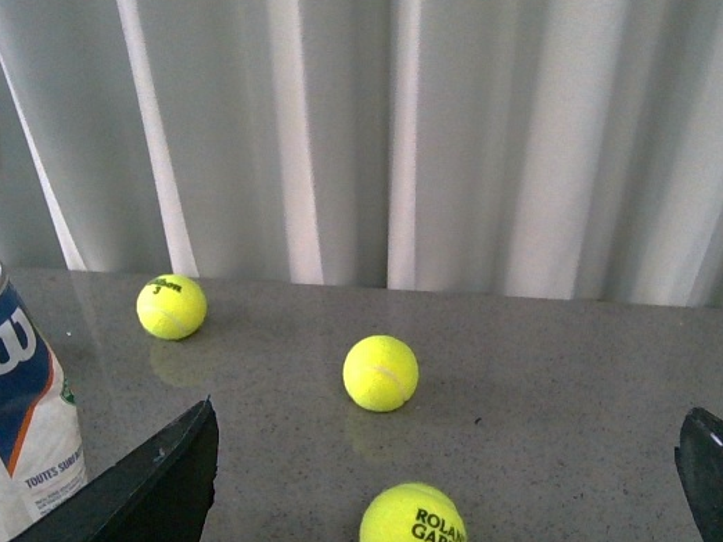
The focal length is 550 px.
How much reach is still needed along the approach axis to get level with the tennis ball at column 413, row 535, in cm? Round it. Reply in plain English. Around 14 cm to go.
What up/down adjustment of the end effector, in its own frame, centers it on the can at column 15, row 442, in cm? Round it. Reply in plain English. It's 11 cm down.
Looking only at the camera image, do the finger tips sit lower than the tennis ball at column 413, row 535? No.
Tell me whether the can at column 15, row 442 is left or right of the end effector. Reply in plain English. It's left for the can at column 15, row 442.
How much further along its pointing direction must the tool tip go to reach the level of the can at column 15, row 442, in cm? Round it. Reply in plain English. Roughly 11 cm ahead of the tips.
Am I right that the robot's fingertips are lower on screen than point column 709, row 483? No.
